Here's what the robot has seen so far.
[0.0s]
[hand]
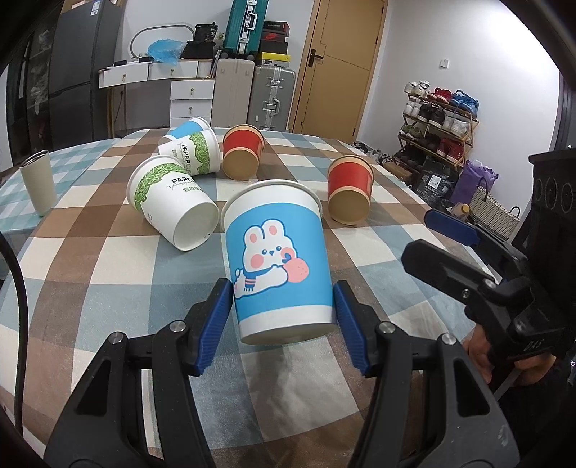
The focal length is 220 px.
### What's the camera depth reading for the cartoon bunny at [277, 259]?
4.5 inches

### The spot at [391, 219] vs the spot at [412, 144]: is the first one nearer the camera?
yes

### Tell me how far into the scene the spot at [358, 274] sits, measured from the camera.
9.7 inches

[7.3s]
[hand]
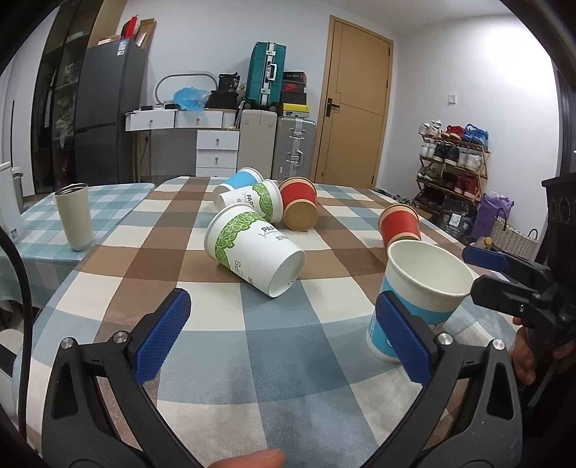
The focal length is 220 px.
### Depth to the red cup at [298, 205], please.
15.1 inches

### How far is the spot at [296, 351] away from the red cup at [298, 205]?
10.2 inches

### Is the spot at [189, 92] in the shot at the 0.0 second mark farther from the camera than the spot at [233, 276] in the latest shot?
yes

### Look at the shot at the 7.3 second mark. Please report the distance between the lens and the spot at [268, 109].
78.0 inches

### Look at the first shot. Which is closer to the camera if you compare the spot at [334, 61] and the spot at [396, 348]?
the spot at [396, 348]

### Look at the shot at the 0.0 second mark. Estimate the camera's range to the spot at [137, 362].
2.4 inches

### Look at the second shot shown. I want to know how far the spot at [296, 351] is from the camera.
6.9 inches

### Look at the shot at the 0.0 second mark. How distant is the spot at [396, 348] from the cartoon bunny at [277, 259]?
2.9 inches

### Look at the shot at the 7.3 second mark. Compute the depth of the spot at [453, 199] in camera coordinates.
64.4 inches

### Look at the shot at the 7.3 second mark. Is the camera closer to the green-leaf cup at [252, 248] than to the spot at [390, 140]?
yes

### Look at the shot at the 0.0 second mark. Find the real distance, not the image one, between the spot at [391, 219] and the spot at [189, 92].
80.8 inches

